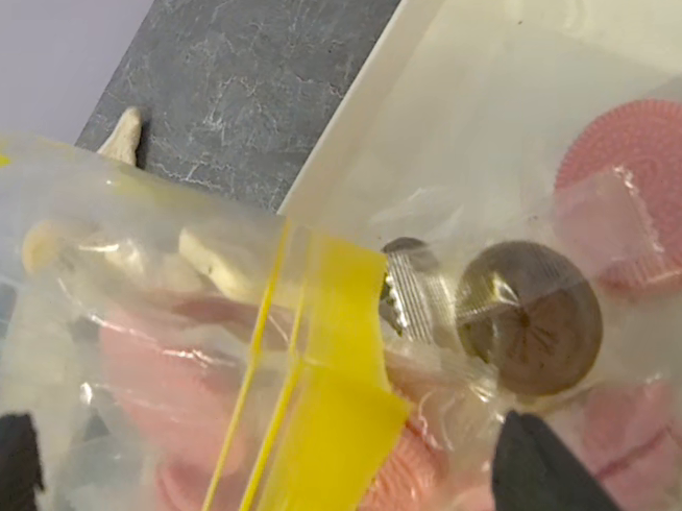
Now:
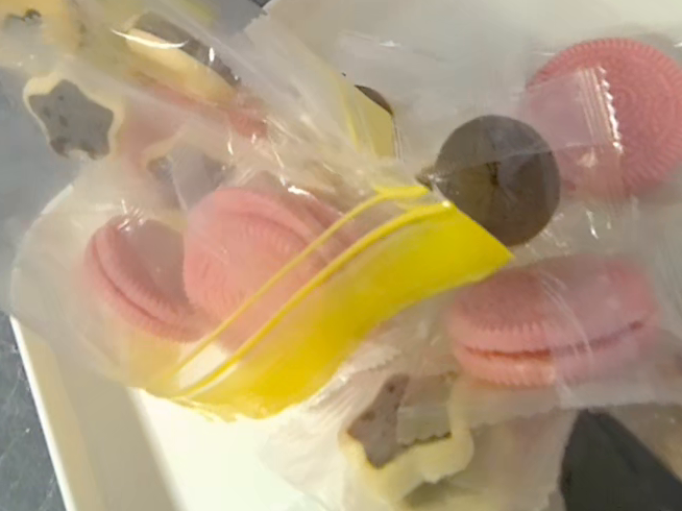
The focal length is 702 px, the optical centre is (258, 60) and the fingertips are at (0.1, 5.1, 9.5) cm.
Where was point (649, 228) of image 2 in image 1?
out of view
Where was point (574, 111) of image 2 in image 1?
[598, 202]
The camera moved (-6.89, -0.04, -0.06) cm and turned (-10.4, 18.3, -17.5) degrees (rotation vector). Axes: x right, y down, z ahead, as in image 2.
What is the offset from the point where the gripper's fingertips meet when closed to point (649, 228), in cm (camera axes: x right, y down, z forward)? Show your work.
Same point in image 1: out of view, so can't triangulate
Depth: about 17.1 cm
Right of the camera: about 9.5 cm
Down from the camera: about 3.8 cm
From the fingertips = (right, down, depth) - fingertips = (9.5, 3.8, 17.1) - (0.1, 5.1, 9.5) = (9.4, -1.3, 7.6) cm
If I closed now, would that point be between the fingertips? no
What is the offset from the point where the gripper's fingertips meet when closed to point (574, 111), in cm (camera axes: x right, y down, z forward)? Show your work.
Same point in image 1: (598, 202)
Lens distortion: small
Without the rotation = (598, 202) rotated by (10.4, -18.3, 17.5) degrees = (316, 120)
Parallax in x = 316 - 574 = -258 px
Pixels from centre = 316 - 258 = 58 px
Depth = (focal length * move right - pixels from centre * move ahead) / parallax = (702 * (-6.89) - 58 * (-0.06)) / (-258) = (-4836.78 - (-3.48)) / (-258) = -4833.3 / (-258) = 18.7 cm
Right of the camera = (x - centre x) * depth / focal length = (574 - 258) * 18.7 / 702 = 8.4 cm
Down from the camera = (y - centre y) * depth / focal length = (111 - 60) * 18.7 / 702 = 1.4 cm
From the fingertips = (right, down, depth) - fingertips = (8.4, 1.4, 18.7) - (0.1, 5.1, 9.5) = (8.3, -3.7, 9.2) cm
If I closed now, would that point be between the fingertips? no
